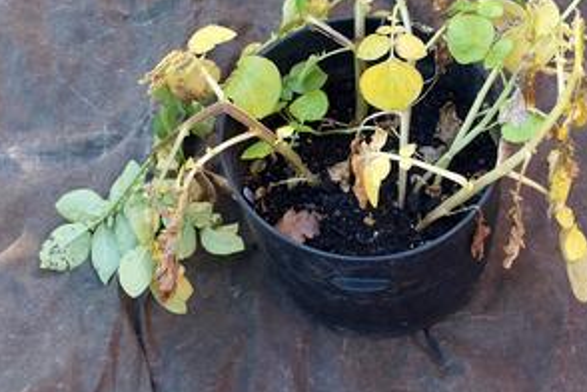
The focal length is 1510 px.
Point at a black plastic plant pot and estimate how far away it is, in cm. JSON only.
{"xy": [368, 277], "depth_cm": 165.2}
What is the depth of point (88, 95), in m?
2.047
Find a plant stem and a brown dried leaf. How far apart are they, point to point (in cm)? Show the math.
Plant stem: at (524, 149), depth ≈ 152.8 cm
Brown dried leaf: at (514, 231), depth ≈ 158.7 cm
Difference in the image plane ≈ 8.8 cm
Depth difference = 158.7 - 152.8 = 5.9 cm
Total distance = √(difference in the image plane² + depth difference²) = √(8.8² + 5.9²) = 10.6 cm
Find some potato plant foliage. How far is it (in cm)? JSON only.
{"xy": [388, 73], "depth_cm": 154.6}
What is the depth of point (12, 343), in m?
1.809
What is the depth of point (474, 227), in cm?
167.6
